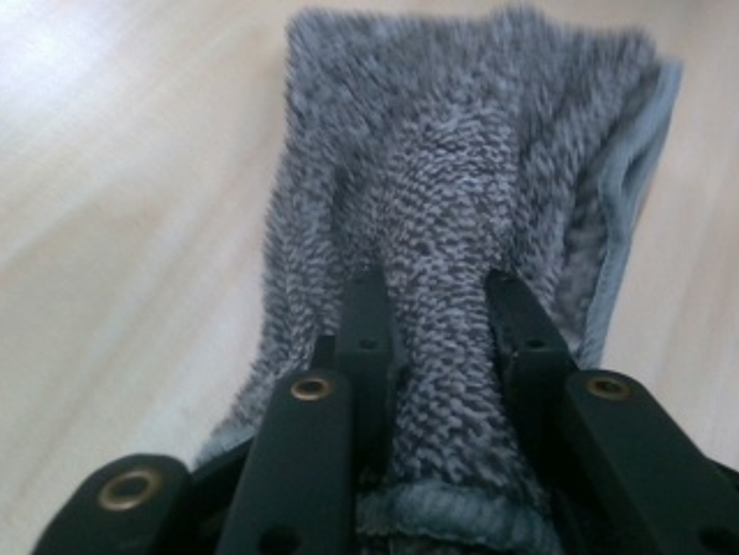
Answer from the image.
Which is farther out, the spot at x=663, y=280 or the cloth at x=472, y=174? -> The spot at x=663, y=280 sits farther back.
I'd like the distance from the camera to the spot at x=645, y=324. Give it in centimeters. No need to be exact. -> 13 centimeters from the camera.
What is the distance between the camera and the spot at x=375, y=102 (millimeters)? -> Estimated at 114 millimeters.
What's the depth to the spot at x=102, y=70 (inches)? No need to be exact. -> 6 inches or so.
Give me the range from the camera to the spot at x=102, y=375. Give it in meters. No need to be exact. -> That's 0.12 meters.
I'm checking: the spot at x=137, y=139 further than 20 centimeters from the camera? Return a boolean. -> False
